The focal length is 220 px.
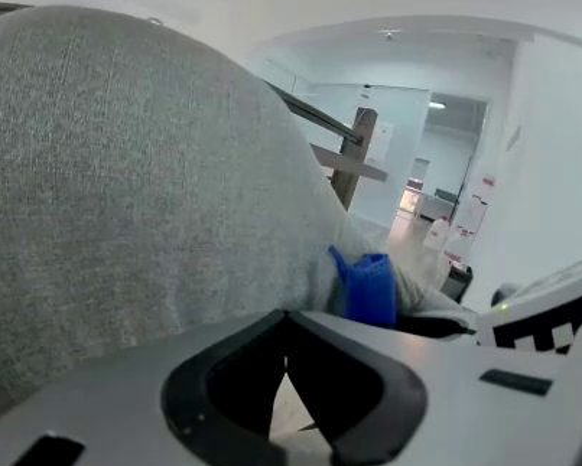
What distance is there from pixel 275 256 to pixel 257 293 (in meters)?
0.039

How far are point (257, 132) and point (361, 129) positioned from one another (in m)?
1.854

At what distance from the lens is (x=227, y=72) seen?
0.138 metres

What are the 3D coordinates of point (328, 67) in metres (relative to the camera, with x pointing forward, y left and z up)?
(3.280, -0.725, 2.989)

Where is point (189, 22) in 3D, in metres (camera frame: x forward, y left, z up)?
(3.146, 2.155, 4.509)

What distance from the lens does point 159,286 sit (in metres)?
0.145

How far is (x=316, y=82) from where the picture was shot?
12.679ft

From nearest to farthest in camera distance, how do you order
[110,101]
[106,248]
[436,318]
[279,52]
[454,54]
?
[110,101] < [106,248] < [436,318] < [454,54] < [279,52]

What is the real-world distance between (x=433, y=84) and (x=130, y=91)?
3.965 meters

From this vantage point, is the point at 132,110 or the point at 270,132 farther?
the point at 270,132

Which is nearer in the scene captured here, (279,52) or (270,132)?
(270,132)

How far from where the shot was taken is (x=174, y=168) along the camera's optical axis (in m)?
0.128

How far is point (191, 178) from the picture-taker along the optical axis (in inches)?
5.45

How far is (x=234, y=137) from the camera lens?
152 mm

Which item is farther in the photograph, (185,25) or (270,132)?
(185,25)

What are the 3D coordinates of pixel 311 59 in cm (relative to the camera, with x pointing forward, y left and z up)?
(312.1, -39.5, 301.1)

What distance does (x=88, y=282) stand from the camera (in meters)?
0.107

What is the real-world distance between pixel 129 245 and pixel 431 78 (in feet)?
12.717

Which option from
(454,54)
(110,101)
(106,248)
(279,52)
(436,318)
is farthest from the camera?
(279,52)

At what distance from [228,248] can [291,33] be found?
307.0 cm

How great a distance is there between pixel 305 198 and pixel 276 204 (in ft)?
0.092

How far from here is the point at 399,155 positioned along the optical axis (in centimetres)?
325.6

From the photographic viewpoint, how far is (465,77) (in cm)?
198.9
